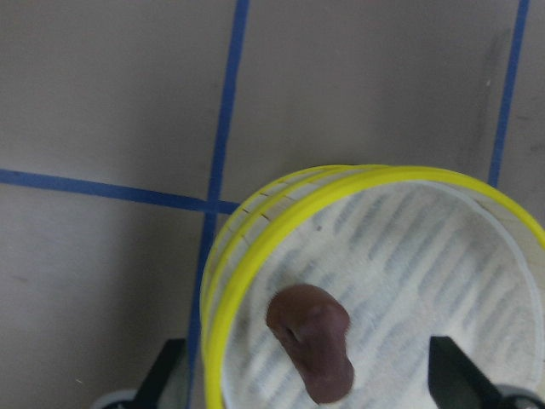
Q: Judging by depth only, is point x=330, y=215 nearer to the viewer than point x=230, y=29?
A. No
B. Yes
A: B.
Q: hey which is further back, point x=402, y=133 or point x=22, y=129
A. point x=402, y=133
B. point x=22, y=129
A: A.
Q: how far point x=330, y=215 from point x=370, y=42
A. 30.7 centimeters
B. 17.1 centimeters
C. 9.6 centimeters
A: B.
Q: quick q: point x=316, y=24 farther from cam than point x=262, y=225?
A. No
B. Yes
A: B.
